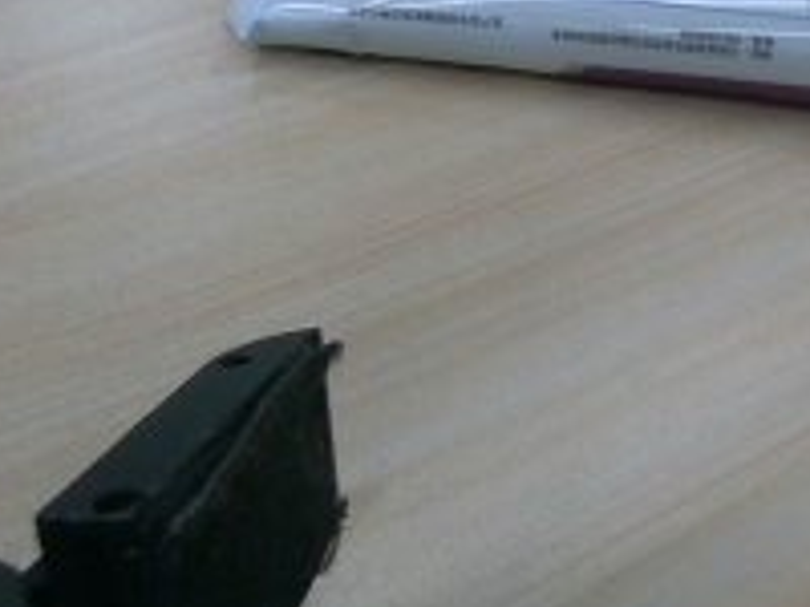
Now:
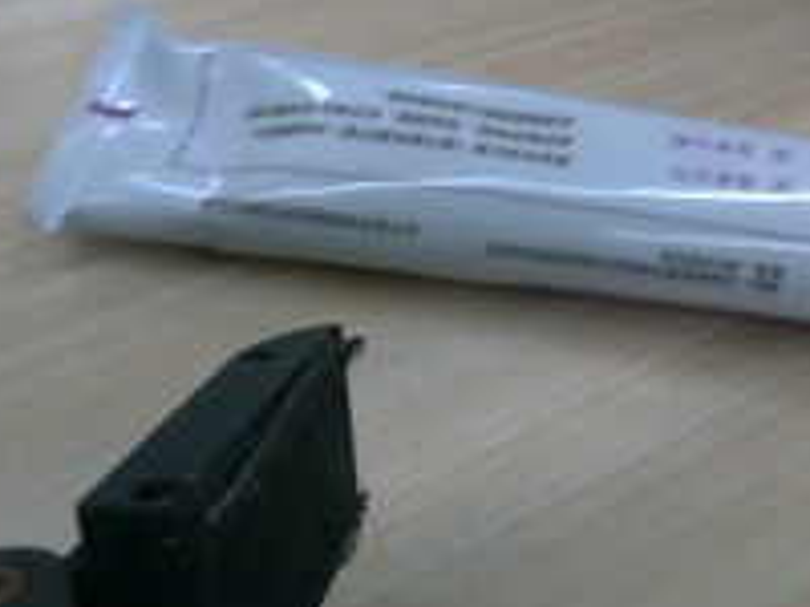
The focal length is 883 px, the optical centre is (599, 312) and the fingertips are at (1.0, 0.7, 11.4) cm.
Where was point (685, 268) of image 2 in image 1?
[699, 43]
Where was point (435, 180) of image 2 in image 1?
out of view
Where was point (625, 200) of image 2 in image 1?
out of view
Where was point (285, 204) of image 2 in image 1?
[406, 8]
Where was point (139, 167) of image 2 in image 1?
out of view
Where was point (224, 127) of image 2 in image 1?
out of view
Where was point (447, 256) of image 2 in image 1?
[524, 43]
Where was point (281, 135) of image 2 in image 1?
out of view
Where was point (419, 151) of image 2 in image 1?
out of view
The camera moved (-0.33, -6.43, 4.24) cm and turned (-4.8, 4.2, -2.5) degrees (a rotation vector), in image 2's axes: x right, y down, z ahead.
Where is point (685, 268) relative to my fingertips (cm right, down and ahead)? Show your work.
Match in image 1: (699, 43)
Lens distortion: small
Corrected for the turn = (699, 43) rotated by (4.8, -4.2, 2.5) degrees = (649, -35)
Parallax in y = -35 - 268 = -303 px
Pixels from centre = -35 - 312 = -347 px
Depth = (focal length * move down - pixels from centre * move ahead) / parallax = (883 * (-6.43) - (-347) * 4.24) / (-303) = (-5677.69 - (-1471.28)) / (-303) = -4206.41 / (-303) = 13.9 cm
Right of the camera = (x - centre x) * depth / focal length = (685 - 599) * 13.9 / 883 = 1.4 cm
Down from the camera = (y - centre y) * depth / focal length = (268 - 312) * 13.9 / 883 = -0.7 cm
Offset = (right, down, depth) - fingertips = (1.4, -0.7, 13.9) - (1.0, 0.7, 11.4) = (0.4, -1.4, 2.5) cm
Would the fingertips close on that exact spot? no
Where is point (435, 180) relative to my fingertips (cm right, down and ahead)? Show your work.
Match in image 1: out of view, so can't triangulate
Estimated depth ~ 13.5 cm
Right of the camera = (x - centre x) * depth / focal length = (435 - 599) * 13.5 / 883 = -2.5 cm
Down from the camera = (y - centre y) * depth / focal length = (180 - 312) * 13.5 / 883 = -2.0 cm
Offset = (right, down, depth) - fingertips = (-2.5, -2.0, 13.5) - (1.0, 0.7, 11.4) = (-3.5, -2.7, 2.1) cm
Would the fingertips close on that exact spot? no
